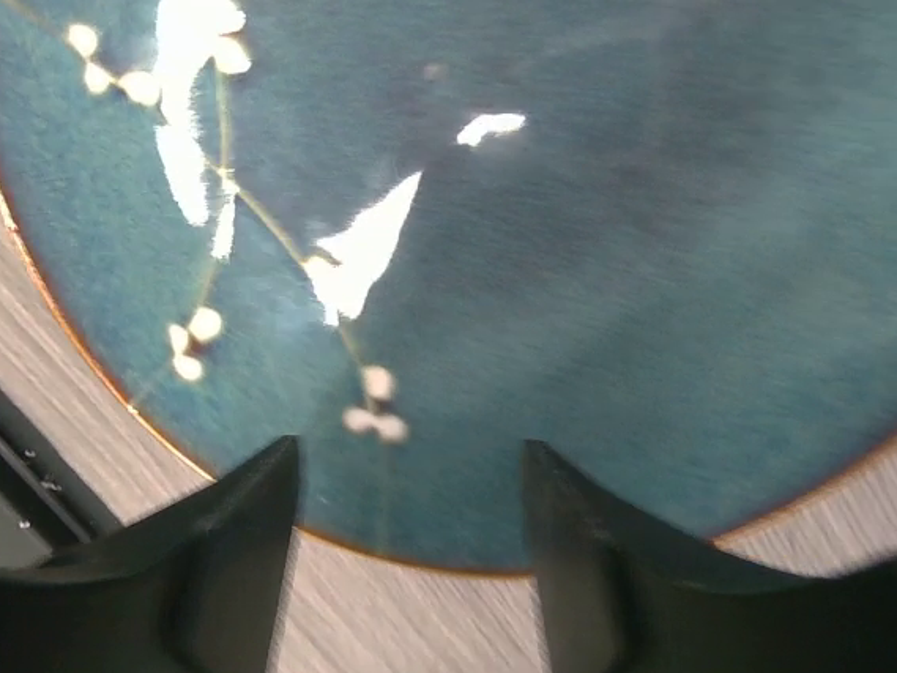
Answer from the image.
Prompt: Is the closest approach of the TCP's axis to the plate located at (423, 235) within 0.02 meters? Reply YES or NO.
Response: NO

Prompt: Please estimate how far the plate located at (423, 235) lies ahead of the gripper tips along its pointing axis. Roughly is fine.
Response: 0.04 meters

